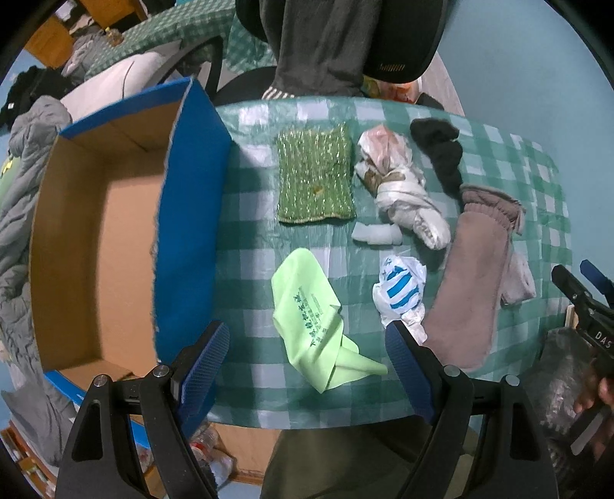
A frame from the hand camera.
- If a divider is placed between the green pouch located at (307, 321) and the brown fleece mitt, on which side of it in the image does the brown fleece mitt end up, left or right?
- Right.
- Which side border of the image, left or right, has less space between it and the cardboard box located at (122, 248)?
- Left.
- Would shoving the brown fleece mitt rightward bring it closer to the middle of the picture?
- No.
